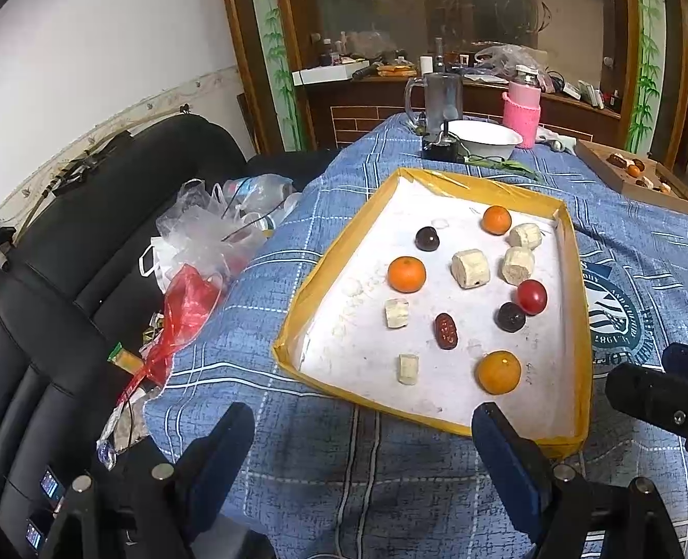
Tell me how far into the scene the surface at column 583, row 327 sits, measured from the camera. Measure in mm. 195
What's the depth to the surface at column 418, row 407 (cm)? 20.6
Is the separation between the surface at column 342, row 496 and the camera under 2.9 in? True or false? False
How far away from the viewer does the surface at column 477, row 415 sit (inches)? 3.9
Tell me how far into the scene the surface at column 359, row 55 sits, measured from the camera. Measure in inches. 41.9
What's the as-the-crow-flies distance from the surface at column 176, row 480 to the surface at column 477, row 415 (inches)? 3.9
